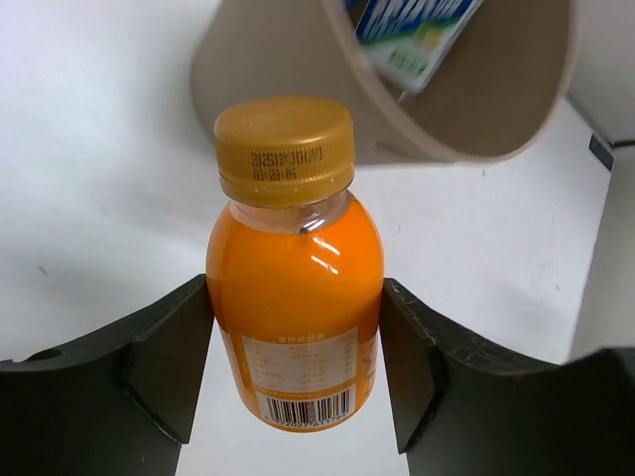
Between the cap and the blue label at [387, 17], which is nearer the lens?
the cap
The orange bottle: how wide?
5.5 cm
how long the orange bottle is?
11.2 cm
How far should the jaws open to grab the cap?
3.7 cm
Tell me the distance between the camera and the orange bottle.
10.8 cm
